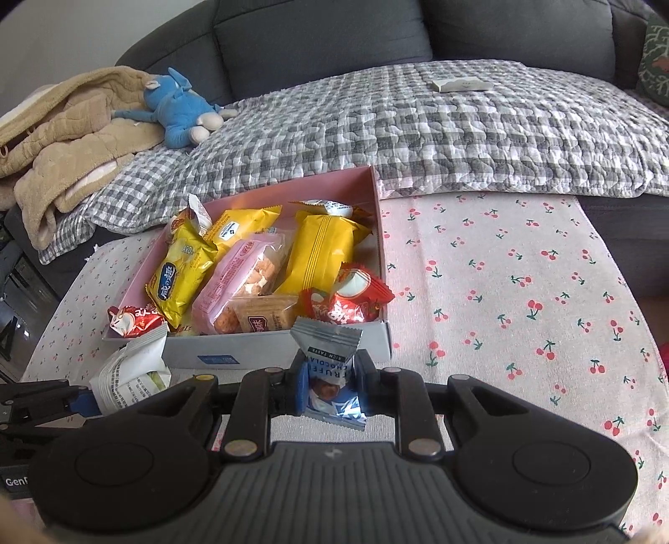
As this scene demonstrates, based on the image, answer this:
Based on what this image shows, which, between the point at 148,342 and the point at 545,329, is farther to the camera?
the point at 545,329

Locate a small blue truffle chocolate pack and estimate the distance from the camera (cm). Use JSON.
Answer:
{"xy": [330, 368], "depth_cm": 12.2}

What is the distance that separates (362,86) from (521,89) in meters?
0.299

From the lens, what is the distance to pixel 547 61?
0.485 metres

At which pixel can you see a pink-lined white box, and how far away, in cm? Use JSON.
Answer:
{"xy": [268, 352], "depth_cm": 19.9}

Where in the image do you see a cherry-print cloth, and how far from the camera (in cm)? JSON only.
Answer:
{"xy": [522, 284], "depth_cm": 21.6}

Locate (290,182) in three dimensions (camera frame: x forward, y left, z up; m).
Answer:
(0.318, 0.044, 0.108)

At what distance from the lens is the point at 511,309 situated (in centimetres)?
20.5

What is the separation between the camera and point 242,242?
24.9 centimetres

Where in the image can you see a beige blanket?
(63, 142)

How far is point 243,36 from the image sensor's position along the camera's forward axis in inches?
24.97

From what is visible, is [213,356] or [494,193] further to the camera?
[494,193]

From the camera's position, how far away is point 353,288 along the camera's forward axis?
0.588 ft

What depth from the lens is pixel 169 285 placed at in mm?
249

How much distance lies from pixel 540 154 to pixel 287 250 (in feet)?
0.951

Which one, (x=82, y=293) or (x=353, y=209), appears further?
(x=82, y=293)

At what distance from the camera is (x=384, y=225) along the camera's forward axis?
305 mm

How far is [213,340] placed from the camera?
198mm

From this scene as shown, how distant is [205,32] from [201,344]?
3.224 ft

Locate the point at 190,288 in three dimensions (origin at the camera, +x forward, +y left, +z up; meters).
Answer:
(0.249, 0.122, -0.003)

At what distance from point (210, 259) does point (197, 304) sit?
0.045m
